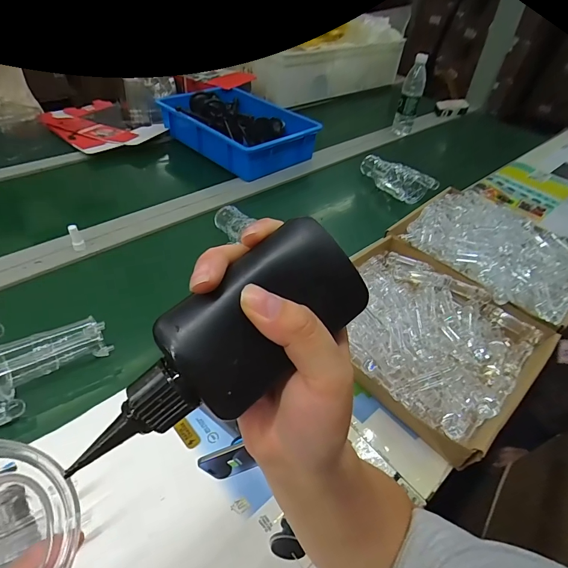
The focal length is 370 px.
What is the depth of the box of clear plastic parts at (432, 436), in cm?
55.1
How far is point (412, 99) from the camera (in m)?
1.18
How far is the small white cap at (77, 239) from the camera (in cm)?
66.6
